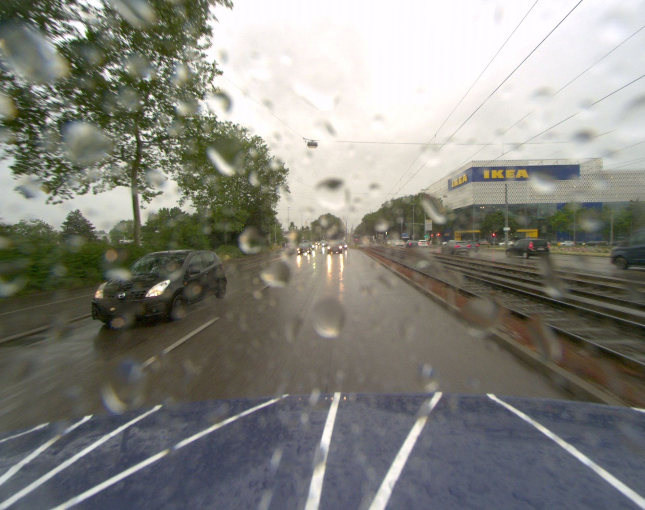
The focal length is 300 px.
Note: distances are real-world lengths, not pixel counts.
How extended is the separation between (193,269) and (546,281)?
1275cm

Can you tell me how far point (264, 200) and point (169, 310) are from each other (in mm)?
28356

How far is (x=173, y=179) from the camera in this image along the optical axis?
2066 centimetres

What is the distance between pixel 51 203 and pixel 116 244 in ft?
14.7

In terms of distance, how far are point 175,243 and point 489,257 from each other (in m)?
23.5

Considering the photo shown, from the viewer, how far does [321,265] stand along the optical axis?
19.4 metres

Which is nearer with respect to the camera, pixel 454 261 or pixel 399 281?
pixel 399 281

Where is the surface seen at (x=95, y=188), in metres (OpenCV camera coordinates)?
(-14.13, -4.15, 19.33)

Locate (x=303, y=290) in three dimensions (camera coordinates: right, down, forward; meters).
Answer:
(-0.60, 1.19, 10.20)

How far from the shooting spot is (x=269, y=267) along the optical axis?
20.0 metres

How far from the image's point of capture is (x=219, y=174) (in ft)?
104

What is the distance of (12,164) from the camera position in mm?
11708

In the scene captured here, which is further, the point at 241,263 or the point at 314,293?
the point at 241,263

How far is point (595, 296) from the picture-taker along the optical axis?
8.54 metres

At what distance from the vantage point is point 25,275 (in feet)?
32.6

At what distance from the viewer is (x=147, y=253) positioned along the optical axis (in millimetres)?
16710

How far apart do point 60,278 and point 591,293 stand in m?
17.8

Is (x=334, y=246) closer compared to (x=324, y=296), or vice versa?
(x=324, y=296)

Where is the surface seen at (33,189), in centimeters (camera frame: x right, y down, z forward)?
(-1168, -267, 1270)

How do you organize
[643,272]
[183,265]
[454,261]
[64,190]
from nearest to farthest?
[183,265] → [643,272] → [64,190] → [454,261]

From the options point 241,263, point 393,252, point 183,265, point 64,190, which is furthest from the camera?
point 393,252

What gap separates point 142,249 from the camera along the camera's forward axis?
17104 mm

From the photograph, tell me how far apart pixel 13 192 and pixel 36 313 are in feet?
22.6
